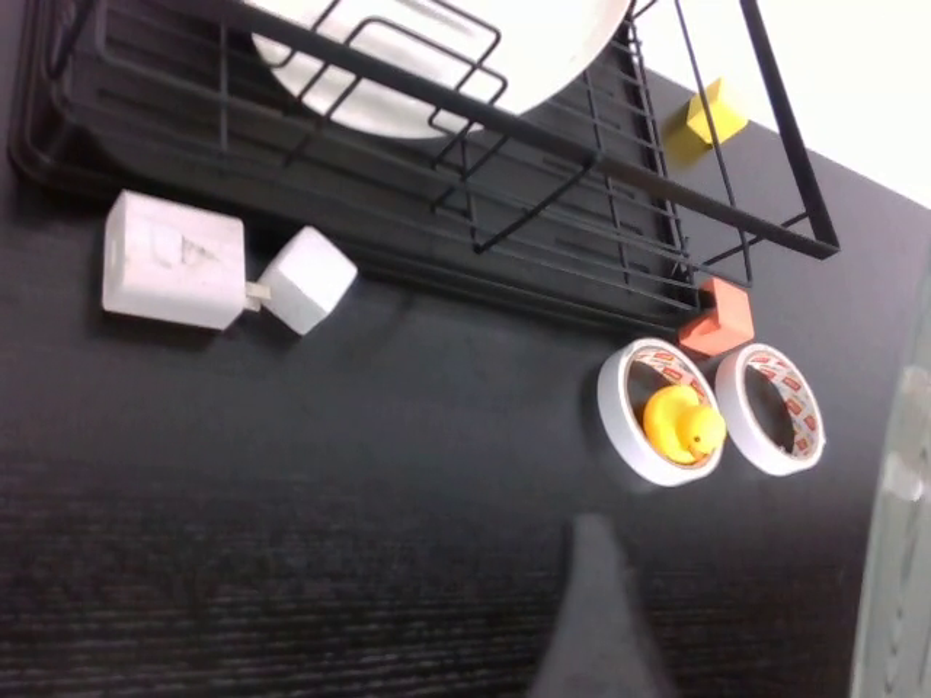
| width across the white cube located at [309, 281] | 4 cm. |
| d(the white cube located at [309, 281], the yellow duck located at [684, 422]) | 25 cm. |
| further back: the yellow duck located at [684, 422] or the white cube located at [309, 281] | The yellow duck. |
